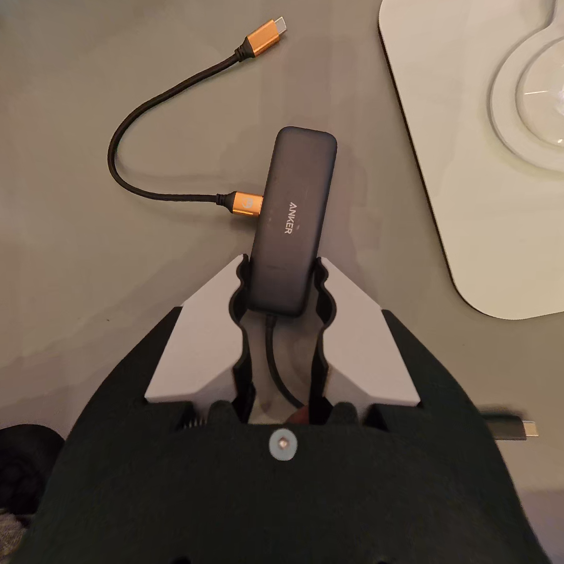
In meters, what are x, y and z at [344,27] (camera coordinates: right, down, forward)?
(0.043, -0.174, 0.162)

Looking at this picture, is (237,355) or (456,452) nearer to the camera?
(456,452)

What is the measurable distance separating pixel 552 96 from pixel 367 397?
194mm

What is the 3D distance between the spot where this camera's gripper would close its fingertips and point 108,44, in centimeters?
23.2

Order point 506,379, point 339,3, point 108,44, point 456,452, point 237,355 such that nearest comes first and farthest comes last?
point 456,452
point 237,355
point 506,379
point 339,3
point 108,44

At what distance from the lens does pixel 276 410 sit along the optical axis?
16.0cm

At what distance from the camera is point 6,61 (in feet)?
0.689

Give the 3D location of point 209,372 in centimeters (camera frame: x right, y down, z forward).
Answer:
(-2.1, 2.6, 6.8)

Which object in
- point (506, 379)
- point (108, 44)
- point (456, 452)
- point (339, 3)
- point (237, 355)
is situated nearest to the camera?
point (456, 452)

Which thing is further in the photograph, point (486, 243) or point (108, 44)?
point (108, 44)

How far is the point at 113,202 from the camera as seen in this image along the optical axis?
0.188m

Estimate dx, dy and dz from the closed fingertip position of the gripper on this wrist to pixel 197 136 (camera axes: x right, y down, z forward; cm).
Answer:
(-6.4, -9.5, 2.5)

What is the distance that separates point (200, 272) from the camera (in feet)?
0.569

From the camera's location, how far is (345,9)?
0.162 metres

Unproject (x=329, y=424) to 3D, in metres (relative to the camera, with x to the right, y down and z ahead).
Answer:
(0.011, 0.034, 0.057)

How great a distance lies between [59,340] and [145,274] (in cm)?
9.2

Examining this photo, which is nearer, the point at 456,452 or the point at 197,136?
the point at 456,452

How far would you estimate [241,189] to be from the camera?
0.170 meters

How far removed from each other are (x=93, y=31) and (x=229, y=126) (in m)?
0.152

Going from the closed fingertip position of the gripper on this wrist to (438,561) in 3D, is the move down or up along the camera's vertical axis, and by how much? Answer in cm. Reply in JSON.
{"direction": "down", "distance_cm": 5.8}

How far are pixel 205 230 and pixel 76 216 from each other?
0.372 feet

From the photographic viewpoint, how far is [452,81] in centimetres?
14.5

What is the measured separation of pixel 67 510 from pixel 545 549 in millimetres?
232

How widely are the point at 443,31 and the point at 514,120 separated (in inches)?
2.86

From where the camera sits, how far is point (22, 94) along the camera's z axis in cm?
20.6

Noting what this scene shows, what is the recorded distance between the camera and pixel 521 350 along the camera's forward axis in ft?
0.451

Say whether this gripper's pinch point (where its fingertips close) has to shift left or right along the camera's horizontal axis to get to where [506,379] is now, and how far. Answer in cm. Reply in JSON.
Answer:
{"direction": "right", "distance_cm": 13.1}
